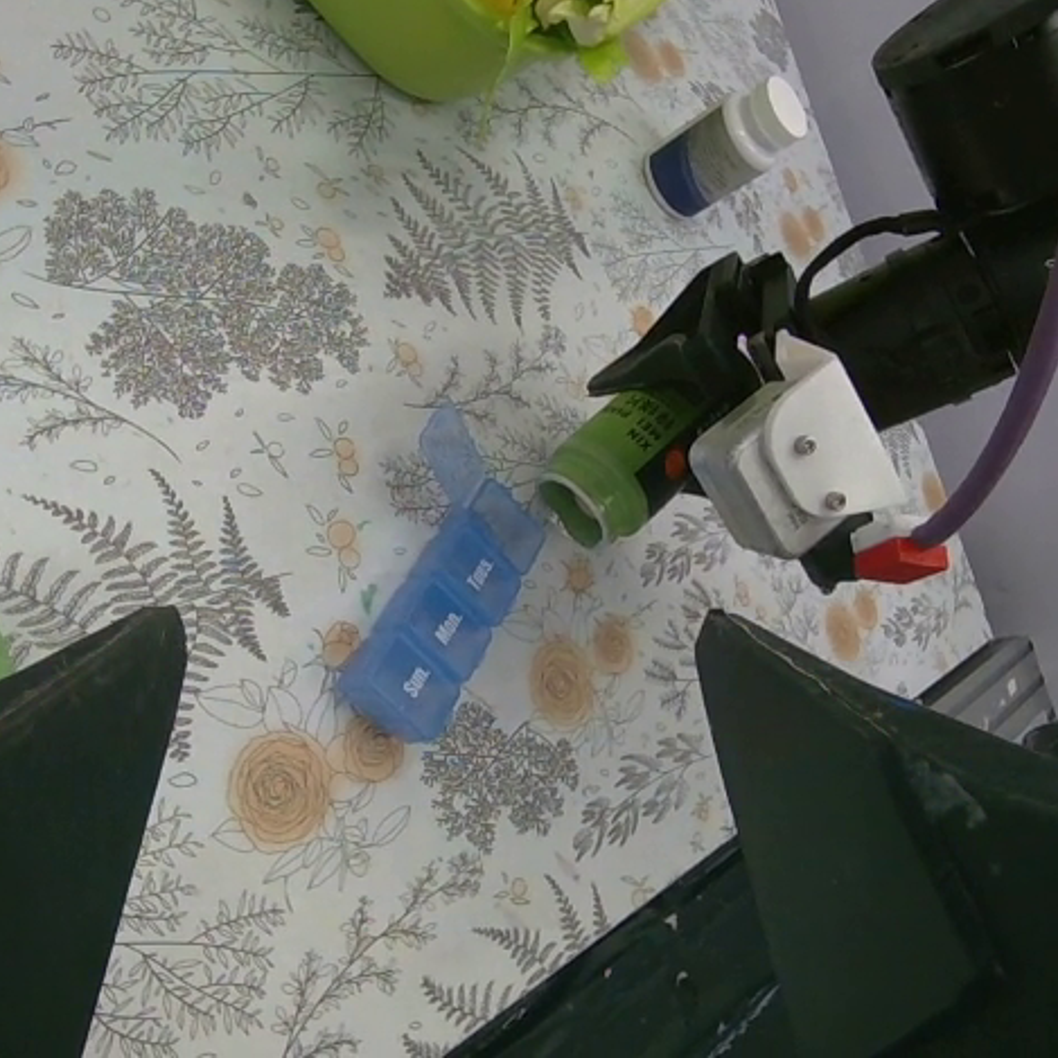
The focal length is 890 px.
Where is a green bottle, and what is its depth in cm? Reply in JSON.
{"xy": [619, 470], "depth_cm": 35.2}
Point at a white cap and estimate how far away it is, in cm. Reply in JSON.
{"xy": [774, 116], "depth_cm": 49.3}
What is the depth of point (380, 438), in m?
0.374
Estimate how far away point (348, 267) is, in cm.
38.6
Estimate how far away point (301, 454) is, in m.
0.347
